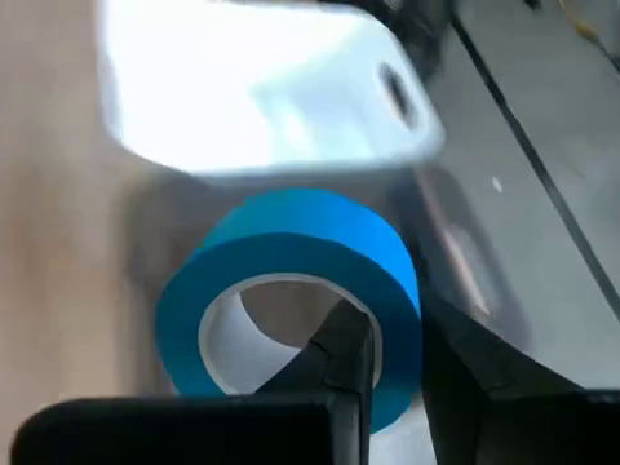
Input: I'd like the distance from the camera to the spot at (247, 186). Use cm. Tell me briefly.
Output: 24.7 cm.
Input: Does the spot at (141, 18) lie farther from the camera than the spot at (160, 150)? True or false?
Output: true
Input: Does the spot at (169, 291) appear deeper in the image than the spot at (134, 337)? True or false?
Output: false
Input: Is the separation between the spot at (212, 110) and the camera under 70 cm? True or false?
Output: true
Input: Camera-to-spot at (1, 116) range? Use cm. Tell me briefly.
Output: Looks like 30.3 cm.
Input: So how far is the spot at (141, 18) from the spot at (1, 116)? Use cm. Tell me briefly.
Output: Best guess: 12.0 cm.
